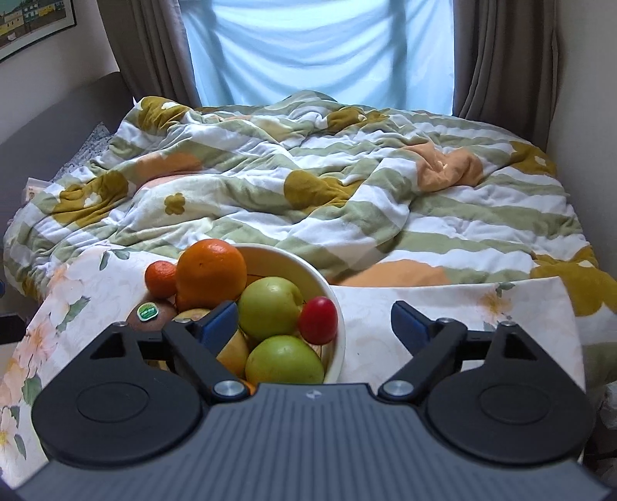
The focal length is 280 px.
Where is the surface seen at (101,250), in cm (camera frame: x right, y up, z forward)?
(-31.6, -2.1, 34.6)

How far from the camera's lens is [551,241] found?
47.0cm

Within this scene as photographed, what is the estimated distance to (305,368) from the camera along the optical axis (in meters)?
0.167

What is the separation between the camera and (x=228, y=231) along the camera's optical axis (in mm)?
614

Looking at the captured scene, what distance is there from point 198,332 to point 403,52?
4.393 feet

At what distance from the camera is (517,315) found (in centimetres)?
21.0

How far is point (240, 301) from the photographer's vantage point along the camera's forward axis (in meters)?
0.207

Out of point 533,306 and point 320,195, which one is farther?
point 320,195

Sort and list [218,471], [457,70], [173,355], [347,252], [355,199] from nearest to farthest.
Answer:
[218,471] < [173,355] < [347,252] < [355,199] < [457,70]

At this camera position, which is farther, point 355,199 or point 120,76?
point 120,76

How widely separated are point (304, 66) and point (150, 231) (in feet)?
3.367

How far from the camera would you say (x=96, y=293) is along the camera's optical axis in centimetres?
28.7

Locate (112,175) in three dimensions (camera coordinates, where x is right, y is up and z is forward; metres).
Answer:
(-0.676, 0.209, 0.788)

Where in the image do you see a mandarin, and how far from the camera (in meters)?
[160,278], 0.225 meters

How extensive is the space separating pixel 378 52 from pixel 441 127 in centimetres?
50.2

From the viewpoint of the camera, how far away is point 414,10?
881 mm

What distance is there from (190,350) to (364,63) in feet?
4.434

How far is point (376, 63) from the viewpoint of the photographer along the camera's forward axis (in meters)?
1.101
